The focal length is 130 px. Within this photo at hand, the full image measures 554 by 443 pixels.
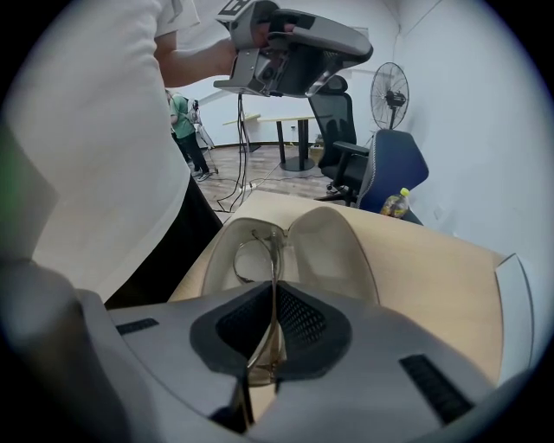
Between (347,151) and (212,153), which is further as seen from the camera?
(212,153)

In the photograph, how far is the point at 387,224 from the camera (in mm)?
172

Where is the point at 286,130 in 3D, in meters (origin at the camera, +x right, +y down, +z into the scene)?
(0.203, -1.741, 2.342)

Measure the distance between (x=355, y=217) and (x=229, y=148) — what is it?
345.6cm

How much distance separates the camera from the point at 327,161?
927 millimetres

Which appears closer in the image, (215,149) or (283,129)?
(283,129)

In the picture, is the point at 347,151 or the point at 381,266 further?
the point at 347,151

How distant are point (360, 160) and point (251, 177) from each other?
1414 mm

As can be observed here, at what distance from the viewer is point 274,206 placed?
249 millimetres

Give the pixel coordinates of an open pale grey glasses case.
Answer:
(333,251)

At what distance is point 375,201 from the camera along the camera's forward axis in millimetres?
507

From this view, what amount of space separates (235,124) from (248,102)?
59.0 cm

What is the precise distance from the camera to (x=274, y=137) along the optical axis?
2531 millimetres

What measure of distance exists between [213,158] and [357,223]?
3.143 metres

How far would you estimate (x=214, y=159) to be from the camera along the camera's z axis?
256.5cm

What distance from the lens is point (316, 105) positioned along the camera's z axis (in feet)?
2.367

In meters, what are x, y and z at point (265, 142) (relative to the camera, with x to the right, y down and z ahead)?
(-0.241, -1.666, 2.687)

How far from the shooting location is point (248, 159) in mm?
2292
